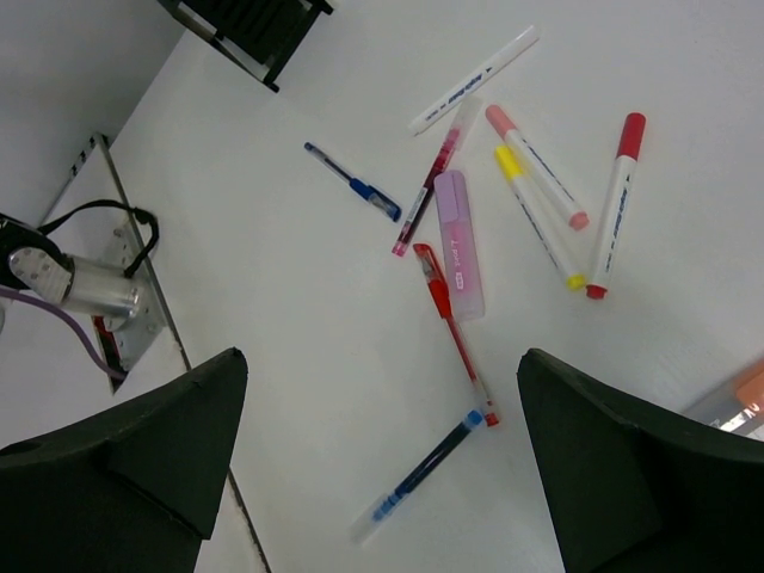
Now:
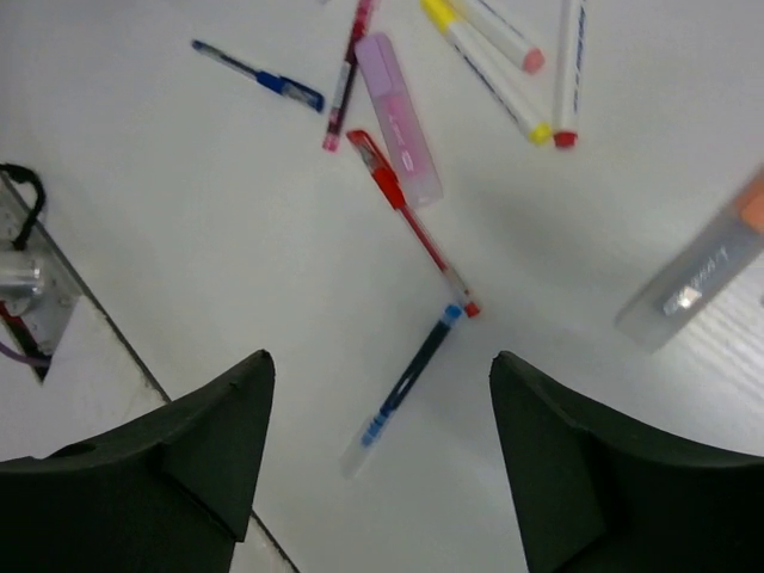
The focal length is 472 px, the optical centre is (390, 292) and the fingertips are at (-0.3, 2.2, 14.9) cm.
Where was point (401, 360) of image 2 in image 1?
[422, 450]
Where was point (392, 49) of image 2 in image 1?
[464, 186]
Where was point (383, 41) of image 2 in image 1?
[458, 178]
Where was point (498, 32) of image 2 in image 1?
[552, 192]
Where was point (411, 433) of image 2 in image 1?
[418, 518]
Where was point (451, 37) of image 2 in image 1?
[514, 187]
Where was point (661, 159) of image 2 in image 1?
[676, 327]
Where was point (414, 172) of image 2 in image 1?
[464, 290]
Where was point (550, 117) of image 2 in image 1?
[586, 270]
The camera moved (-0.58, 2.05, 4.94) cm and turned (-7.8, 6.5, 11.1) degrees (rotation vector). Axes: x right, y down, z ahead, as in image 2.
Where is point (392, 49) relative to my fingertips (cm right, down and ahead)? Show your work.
Match in image 1: (464, 186)
Lens distortion: small
Corrected for the turn = (464, 186) rotated by (7.8, -6.5, -11.1) degrees = (383, 110)
Shift in y = 110 - 49 = 61 px
Pixels from centre = 110 - 292 = -182 px
Depth = (focal length * move down - pixels from centre * move ahead) / shift = (472 * 2.05 - (-182) * 4.94) / 61 = (967.6 - (-899.08)) / 61 = 1866.68 / 61 = 30.6 cm
Right of the camera ~ 0.1 cm
Down from the camera ~ -15.9 cm
Offset = (right, down, depth) - fingertips = (0.1, -15.9, 30.6) - (-0.3, 2.2, 14.9) = (0.4, -18.1, 15.7) cm
Would closing now pinch that exact spot? no
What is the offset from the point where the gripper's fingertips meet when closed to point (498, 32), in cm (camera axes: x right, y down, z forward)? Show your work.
Match in image 1: (552, 192)
Lens distortion: small
Corrected for the turn = (552, 192) rotated by (7.8, -6.5, -11.1) degrees = (471, 102)
Shift in y = 102 - 32 = 70 px
Pixels from centre = 102 - 292 = -190 px
Depth = (focal length * move down - pixels from centre * move ahead) / shift = (472 * 2.05 - (-190) * 4.94) / 70 = (967.6 - (-938.6)) / 70 = 1906.2 / 70 = 27.2 cm
Right of the camera ~ 6.3 cm
Down from the camera ~ -15.1 cm
Offset = (right, down, depth) - fingertips = (6.3, -15.1, 27.2) - (-0.3, 2.2, 14.9) = (6.6, -17.3, 12.3) cm
Would closing now pinch that exact spot? no
